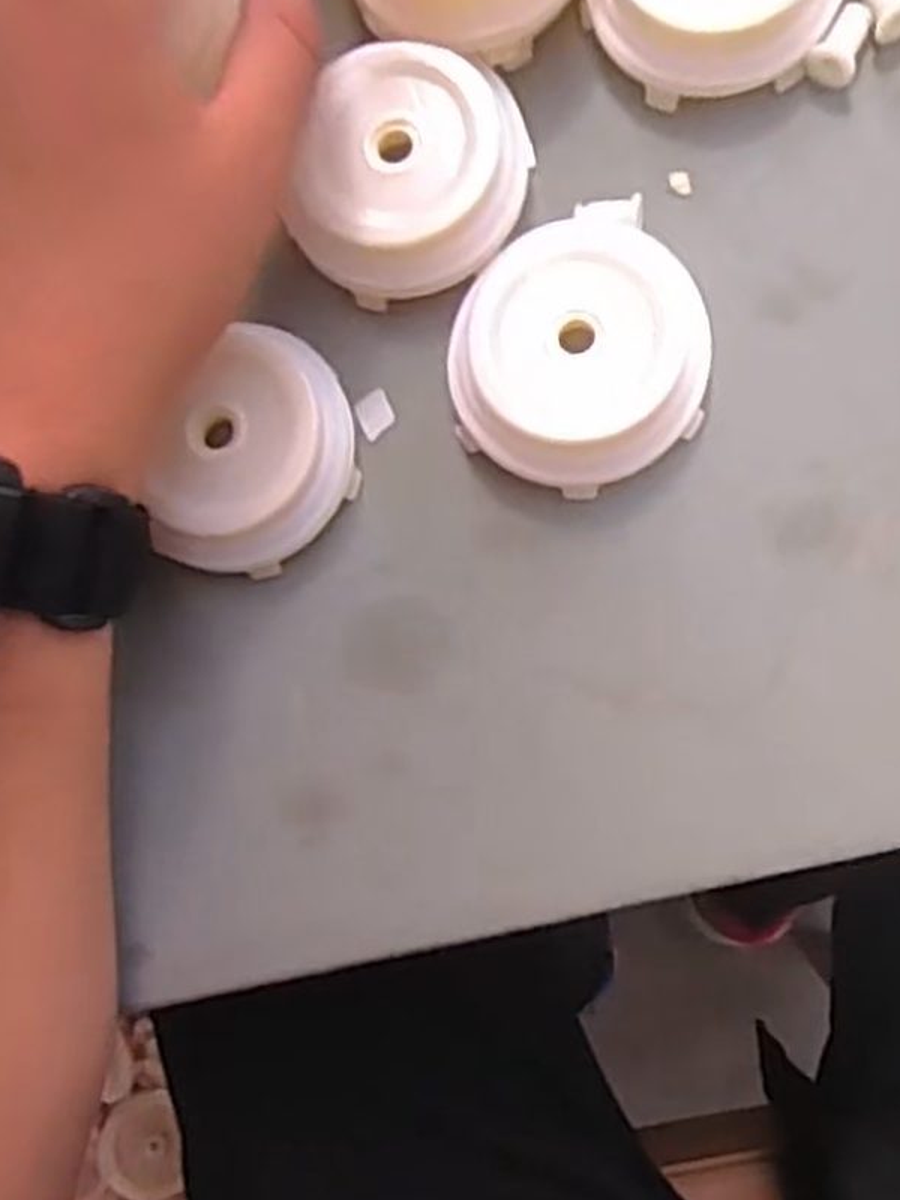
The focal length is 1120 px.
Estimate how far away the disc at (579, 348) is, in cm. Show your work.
Edges: (579, 206), (579, 500)
Real size ≈ 6.7 cm
Apparent size = 500 − 206 = 294 px
Distance = focal length × real size / apparent size = 1120 × 6.7 / 294 = 25.5 cm
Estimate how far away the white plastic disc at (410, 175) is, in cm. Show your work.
Edges: (405, 41), (405, 302)
Real size ≈ 6.0 cm
Apparent size = 302 − 41 = 261 px
Distance = focal length × real size / apparent size = 1120 × 6.0 / 261 = 25.7 cm
